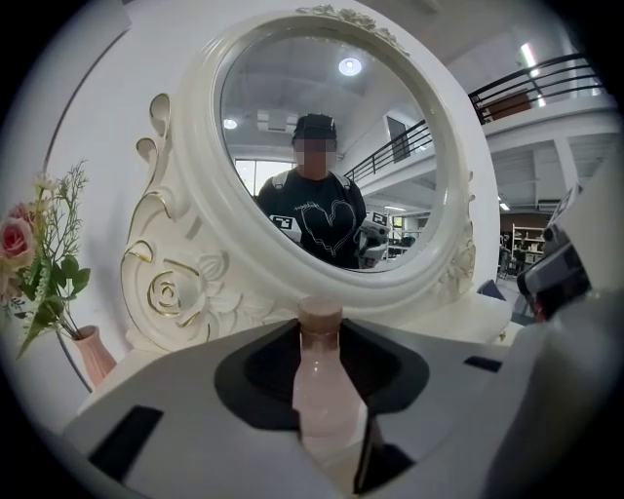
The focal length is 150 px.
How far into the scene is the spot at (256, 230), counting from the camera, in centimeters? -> 13.2
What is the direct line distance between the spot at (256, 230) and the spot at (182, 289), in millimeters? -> 95
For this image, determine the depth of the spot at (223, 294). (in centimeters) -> 13.2
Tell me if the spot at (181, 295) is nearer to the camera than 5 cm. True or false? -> false
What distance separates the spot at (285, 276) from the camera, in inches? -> 5.5
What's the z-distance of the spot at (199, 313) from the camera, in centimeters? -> 12.0
